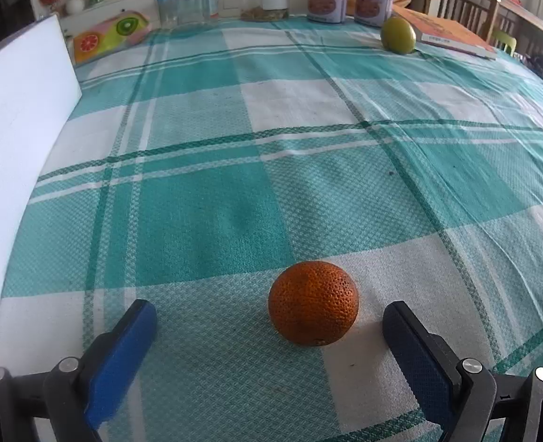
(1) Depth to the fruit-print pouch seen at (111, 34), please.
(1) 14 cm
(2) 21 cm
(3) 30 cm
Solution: 3
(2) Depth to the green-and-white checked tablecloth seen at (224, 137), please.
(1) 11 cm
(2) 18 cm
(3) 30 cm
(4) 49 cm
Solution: 2
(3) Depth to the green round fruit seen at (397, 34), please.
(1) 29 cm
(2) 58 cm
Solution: 1
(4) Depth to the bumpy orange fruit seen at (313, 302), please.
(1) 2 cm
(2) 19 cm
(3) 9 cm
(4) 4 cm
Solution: 3
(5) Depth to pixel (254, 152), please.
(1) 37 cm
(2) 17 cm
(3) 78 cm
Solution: 2
